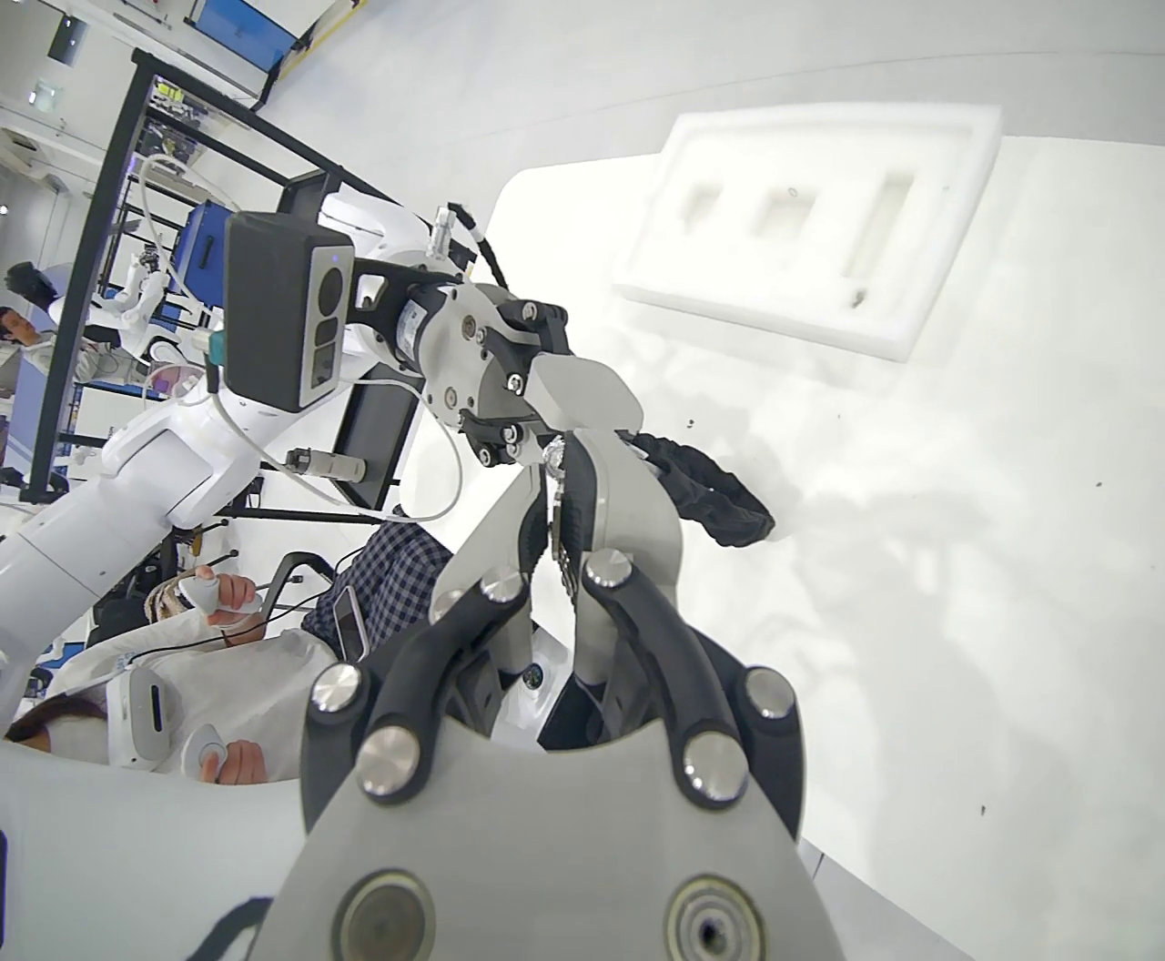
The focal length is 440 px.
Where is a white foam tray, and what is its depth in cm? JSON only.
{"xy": [815, 221], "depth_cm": 38.1}
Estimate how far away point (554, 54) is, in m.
1.589
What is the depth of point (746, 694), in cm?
6.9
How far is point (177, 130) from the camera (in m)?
0.869
